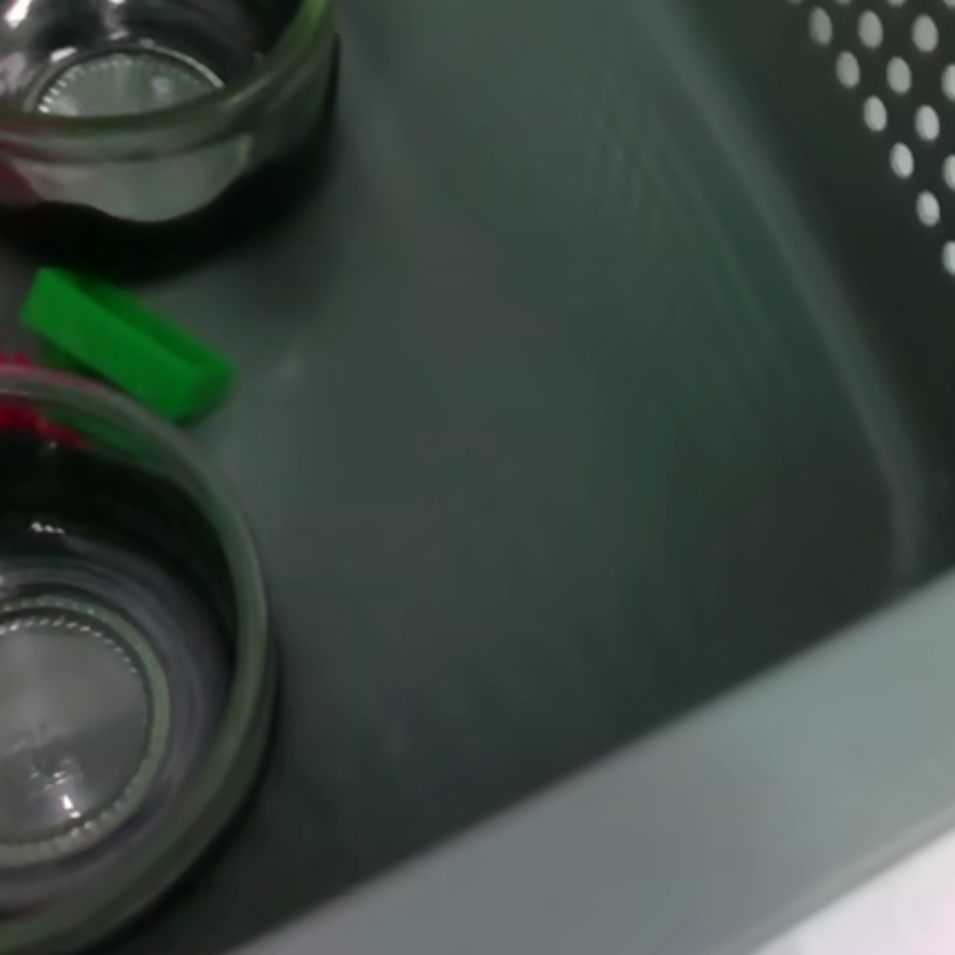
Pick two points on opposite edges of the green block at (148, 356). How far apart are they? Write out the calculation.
True size ≈ 3.5 cm
Edges: (27, 295), (223, 395)
Size in pixels = √((223 - 27)² + (395 - 295)²) = 220 px
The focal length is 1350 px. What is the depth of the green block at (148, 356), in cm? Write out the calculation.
Distance from the camera = focal length · true size / size in pixels = 1350 · 3.5 / 220 = 21.5 cm
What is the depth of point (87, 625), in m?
0.210
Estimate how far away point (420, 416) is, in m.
0.238
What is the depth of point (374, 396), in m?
0.238
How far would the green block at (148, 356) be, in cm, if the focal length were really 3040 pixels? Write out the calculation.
Distance from the camera = focal length · true size / size in pixels = 3040 · 3.5 / 220 = 48.4 cm
